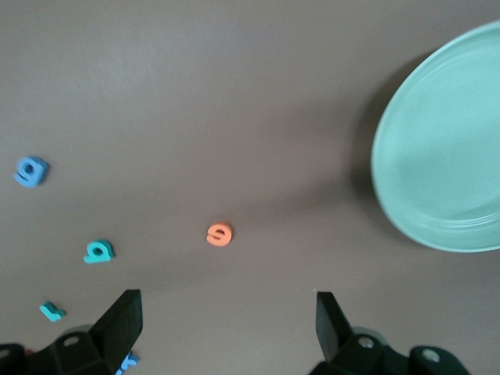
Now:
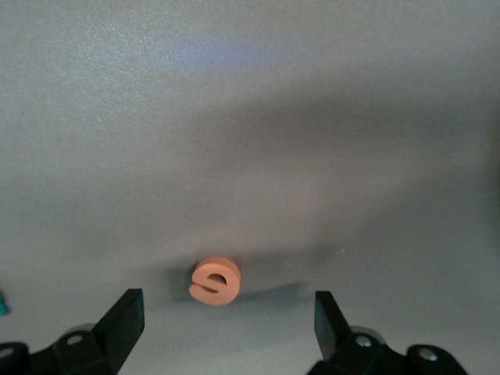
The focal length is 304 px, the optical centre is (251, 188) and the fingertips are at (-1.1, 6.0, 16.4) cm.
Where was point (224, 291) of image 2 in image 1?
[224, 238]
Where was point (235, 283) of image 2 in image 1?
[229, 234]
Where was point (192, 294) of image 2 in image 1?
[208, 240]
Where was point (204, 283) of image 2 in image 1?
[214, 234]
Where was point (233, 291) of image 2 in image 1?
[228, 238]
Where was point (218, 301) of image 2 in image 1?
[221, 243]
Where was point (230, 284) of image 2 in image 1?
[226, 234]
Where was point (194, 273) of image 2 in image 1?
[208, 230]
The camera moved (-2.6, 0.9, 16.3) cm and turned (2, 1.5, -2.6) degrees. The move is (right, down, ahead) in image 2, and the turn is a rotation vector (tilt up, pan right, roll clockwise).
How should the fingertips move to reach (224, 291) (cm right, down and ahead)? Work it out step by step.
Same point in image 1: (224, 238)
Lens distortion: small
With the camera's turn undone = (224, 238) rotated by (-2, -1.5, 2.6) degrees = (213, 248)
Shift in y = 248 - 291 = -43 px
Pixels from centre = 248 - 188 = 60 px
Depth = (focal length * move down - pixels from centre * move ahead) / shift = (304 * 0.9 - 60 * 16.3) / (-43) = (273.6 - 978) / (-43) = -704.4 / (-43) = 16.4 cm
Right of the camera = (x - centre x) * depth / focal length = (224 - 251) * 16.4 / 304 = -1.5 cm
Down from the camera = (y - centre y) * depth / focal length = (291 - 188) * 16.4 / 304 = 5.6 cm
From the fingertips = (right, down, depth) - fingertips = (-1.5, 5.6, 16.4) - (-1.1, 6.0, 16.4) = (-0.4, -0.4, 0.0) cm
Between the fingers? yes
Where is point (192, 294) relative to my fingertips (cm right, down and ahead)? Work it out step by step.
Same point in image 1: (208, 240)
Lens distortion: small
With the camera's turn undone = (208, 240) rotated by (-2, -1.5, 2.6) degrees = (197, 249)
Shift in y = 249 - 294 = -45 px
Pixels from centre = 249 - 188 = 61 px
Depth = (focal length * move down - pixels from centre * move ahead) / shift = (304 * 0.9 - 61 * 16.3) / (-45) = (273.6 - 994.3) / (-45) = -720.7 / (-45) = 16.0 cm
Right of the camera = (x - centre x) * depth / focal length = (192 - 251) * 16.0 / 304 = -3.1 cm
Down from the camera = (y - centre y) * depth / focal length = (294 - 188) * 16.0 / 304 = 5.6 cm
From the fingertips = (right, down, depth) - fingertips = (-3.1, 5.6, 16.0) - (-1.1, 6.0, 16.4) = (-2.0, -0.4, -0.4) cm
Between the fingers? maybe
